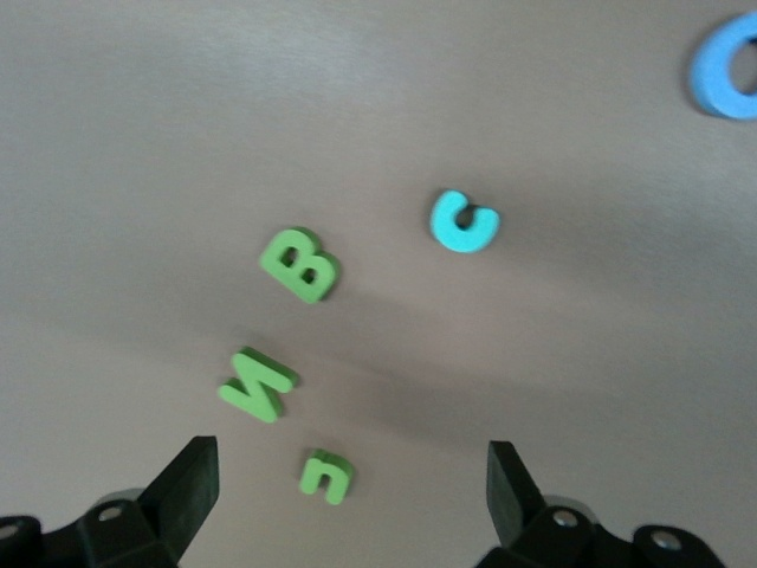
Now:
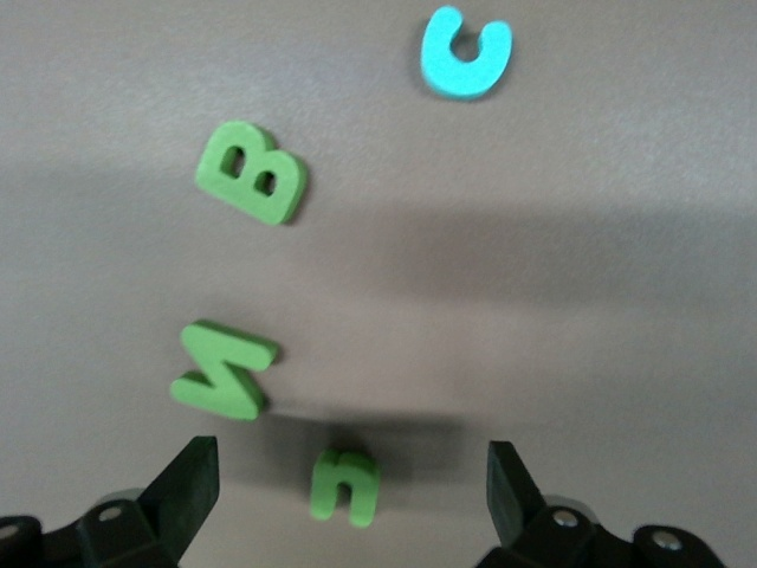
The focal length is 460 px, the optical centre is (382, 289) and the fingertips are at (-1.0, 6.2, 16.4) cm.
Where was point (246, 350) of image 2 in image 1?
[275, 377]
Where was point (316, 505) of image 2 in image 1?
[304, 484]
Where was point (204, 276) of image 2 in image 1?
[254, 324]
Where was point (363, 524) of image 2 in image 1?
[335, 503]
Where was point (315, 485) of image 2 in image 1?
[306, 471]
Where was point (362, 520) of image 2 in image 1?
[334, 499]
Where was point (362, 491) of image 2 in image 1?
[338, 482]
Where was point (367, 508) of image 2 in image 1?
[339, 492]
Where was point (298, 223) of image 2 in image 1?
[327, 302]
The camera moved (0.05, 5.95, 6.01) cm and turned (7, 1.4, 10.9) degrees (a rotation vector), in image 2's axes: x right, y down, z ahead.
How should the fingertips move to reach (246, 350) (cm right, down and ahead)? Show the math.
Match in image 1: (275, 377)
Lens distortion: small
Corrected for the turn = (275, 377) rotated by (-7, -1.4, -10.9) degrees = (284, 458)
Disparity in y = 458 − 350 = 108 px
Pixels from centre = 458 − 289 = 169 px
Depth = (focal length × move down − pixels from centre × move ahead) ÷ disparity = (460 × 5.95 − 169 × 6.01) ÷ 108 = (2737 − 1015.69) ÷ 108 = 1721.31 ÷ 108 = 15.9 cm
Right of the camera = (x − centre x) × depth ÷ focal length = (246 − 382) × 15.9 ÷ 460 = -4.7 cm
Down from the camera = (y − centre y) × depth ÷ focal length = (350 − 289) × 15.9 ÷ 460 = 2.1 cm
From the fingertips = (right, down, depth) − fingertips = (-4.7, 2.1, 15.9) − (-1.0, 6.2, 16.4) = (-3.7, -4.1, -0.5) cm
Between the fingers? no
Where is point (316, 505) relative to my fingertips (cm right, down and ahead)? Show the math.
Match in image 1: (304, 484)
Lens distortion: small
Corrected for the turn = (304, 484) rotated by (-7, -1.4, -10.9) degrees = (334, 568)
Disparity in y = 568 − 505 = 63 px
Pixels from centre = 568 − 289 = 279 px
Depth = (focal length × move down − pixels from centre × move ahead) ÷ disparity = (460 × 5.95 − 279 × 6.01) ÷ 63 = (2737 − 1676.79) ÷ 63 = 1060.21 ÷ 63 = 16.8 cm
Right of the camera = (x − centre x) × depth ÷ focal length = (316 − 382) × 16.8 ÷ 460 = -2.4 cm
Down from the camera = (y − centre y) × depth ÷ focal length = (505 − 289) × 16.8 ÷ 460 = 7.9 cm
From the fingertips = (right, down, depth) − fingertips = (-2.4, 7.9, 16.8) − (-1.0, 6.2, 16.4) = (-1.4, 1.7, 0.4) cm
Between the fingers? maybe
